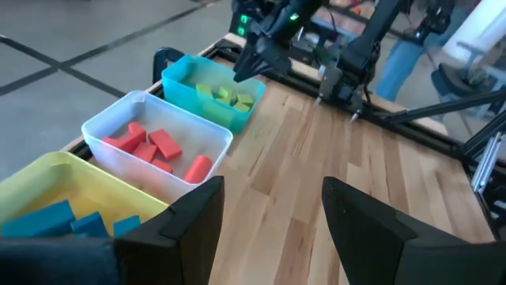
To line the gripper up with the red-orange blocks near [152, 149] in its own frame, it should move 17.4 centimetres left and 9.0 centimetres down.
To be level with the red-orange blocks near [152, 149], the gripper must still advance 28.4 centimetres.
